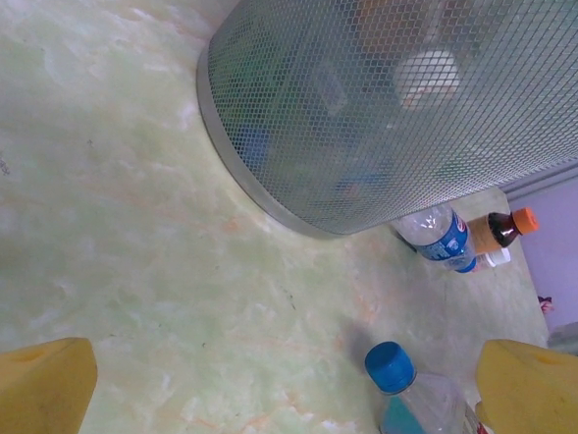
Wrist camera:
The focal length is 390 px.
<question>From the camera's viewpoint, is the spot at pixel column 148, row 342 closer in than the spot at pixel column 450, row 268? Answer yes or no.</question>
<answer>yes</answer>
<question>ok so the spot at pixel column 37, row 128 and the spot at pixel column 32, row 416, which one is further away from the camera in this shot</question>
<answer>the spot at pixel column 37, row 128</answer>
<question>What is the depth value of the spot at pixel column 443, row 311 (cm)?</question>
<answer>42.9 cm</answer>
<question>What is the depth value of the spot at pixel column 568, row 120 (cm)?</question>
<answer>17.3 cm</answer>
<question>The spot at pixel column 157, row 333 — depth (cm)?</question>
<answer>20.1 cm</answer>
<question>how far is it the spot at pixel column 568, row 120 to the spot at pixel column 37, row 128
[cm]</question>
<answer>25.6 cm</answer>
